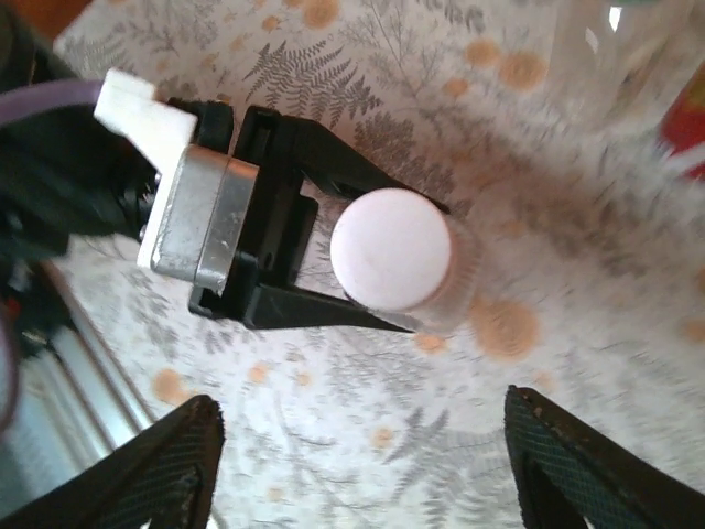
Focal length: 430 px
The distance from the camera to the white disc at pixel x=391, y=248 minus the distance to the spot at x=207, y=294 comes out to -5.9 cm.
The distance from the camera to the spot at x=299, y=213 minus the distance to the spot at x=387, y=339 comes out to -10.2 cm.
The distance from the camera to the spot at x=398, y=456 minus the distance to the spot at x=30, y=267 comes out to -12.7 cm.
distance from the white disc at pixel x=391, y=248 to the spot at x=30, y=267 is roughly 46.3 cm
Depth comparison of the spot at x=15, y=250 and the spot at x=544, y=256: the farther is the spot at x=544, y=256.
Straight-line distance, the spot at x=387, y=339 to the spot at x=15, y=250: 24.3 cm.
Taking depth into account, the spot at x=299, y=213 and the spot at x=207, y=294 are 6.9 cm apart.
